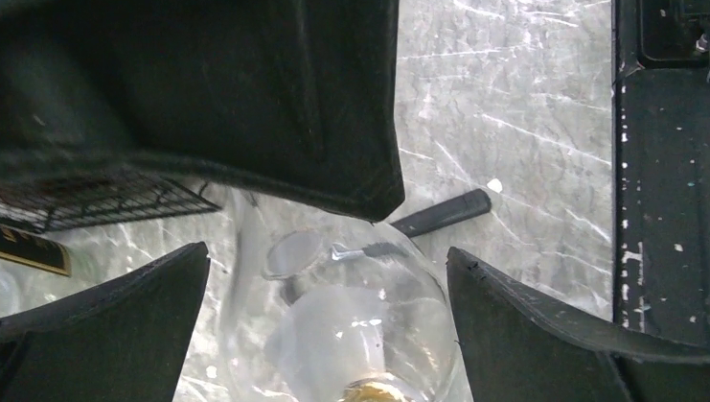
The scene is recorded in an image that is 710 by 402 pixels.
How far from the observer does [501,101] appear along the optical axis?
31.7 cm

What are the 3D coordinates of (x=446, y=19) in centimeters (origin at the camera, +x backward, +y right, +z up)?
(-35.8, 7.8, 15.5)

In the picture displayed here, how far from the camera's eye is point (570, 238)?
26.9cm

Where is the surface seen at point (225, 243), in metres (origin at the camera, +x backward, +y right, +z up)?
(-0.333, -0.106, -0.034)

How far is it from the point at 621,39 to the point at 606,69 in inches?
1.06

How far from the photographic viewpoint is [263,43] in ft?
0.243

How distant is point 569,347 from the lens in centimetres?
7.1

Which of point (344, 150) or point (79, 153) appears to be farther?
point (344, 150)

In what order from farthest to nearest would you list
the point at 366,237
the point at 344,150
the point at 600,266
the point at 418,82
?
the point at 418,82
the point at 366,237
the point at 600,266
the point at 344,150

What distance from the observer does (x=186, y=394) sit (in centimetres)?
29.5

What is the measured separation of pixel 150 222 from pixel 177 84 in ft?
1.101

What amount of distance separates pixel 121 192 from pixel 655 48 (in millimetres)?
426

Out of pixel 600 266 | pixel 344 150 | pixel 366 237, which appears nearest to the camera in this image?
pixel 344 150

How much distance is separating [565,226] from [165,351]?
0.818ft

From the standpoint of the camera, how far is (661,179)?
26.6 centimetres

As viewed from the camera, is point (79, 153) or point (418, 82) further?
point (418, 82)

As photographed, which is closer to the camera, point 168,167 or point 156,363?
point 168,167

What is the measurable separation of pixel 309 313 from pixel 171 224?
0.152 m

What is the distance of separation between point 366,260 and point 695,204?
0.680 feet

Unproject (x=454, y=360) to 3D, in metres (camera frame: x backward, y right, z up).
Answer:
(-0.258, 0.062, -0.100)

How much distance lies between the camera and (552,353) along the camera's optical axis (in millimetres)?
76

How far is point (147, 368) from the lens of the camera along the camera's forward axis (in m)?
0.101

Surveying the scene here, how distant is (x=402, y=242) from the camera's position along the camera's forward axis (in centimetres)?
29.2
